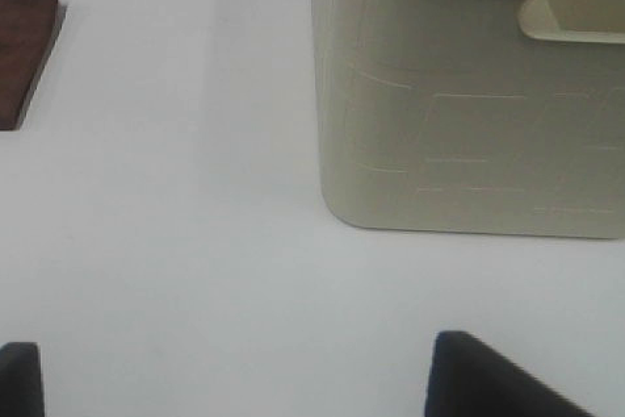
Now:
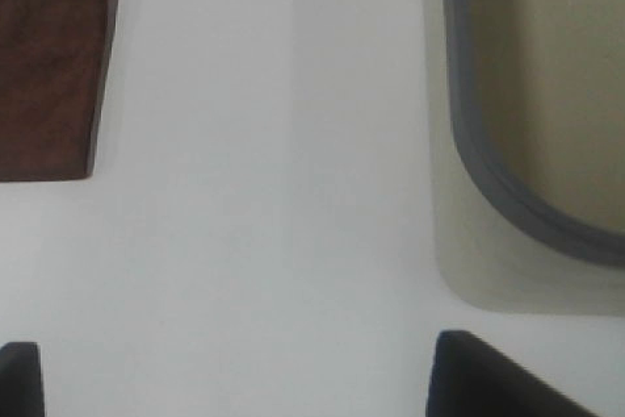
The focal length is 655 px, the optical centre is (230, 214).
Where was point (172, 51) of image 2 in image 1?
[107, 53]
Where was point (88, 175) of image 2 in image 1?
[17, 128]
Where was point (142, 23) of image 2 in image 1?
[83, 34]
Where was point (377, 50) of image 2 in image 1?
[279, 65]
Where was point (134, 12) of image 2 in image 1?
[77, 27]
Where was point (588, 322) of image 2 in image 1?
[454, 247]
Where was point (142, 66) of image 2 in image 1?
[79, 60]
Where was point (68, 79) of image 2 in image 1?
[11, 59]
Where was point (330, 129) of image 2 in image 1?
[239, 111]
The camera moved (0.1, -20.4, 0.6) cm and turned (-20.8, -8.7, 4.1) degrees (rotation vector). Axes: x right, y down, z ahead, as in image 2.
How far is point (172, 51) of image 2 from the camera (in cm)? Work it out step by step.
Match in image 1: (107, 53)
Lens distortion: small
Corrected for the turn = (107, 53) rotated by (20.8, 8.7, -4.1) degrees = (174, -224)
Shift in y = -224 − 51 = -275 px
Pixels from centre = -224 − 214 = -438 px
Depth = (focal length × move down − pixels from centre × move ahead) / shift = (655 × (-20.4) − (-438) × 0.6) / (-275) = (-13362 − (-262.8)) / (-275) = -13099.2 / (-275) = 47.6 cm
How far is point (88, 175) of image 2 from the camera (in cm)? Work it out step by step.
Match in image 1: (17, 128)
Lens distortion: small
Corrected for the turn = (17, 128) rotated by (20.8, 8.7, -4.1) degrees = (90, -115)
Shift in y = -115 − 175 = -290 px
Pixels from centre = -115 − 214 = -329 px
Depth = (focal length × move down − pixels from centre × move ahead) / shift = (655 × (-20.4) − (-329) × 0.6) / (-290) = (-13362 − (-197.4)) / (-290) = -13164.6 / (-290) = 45.4 cm
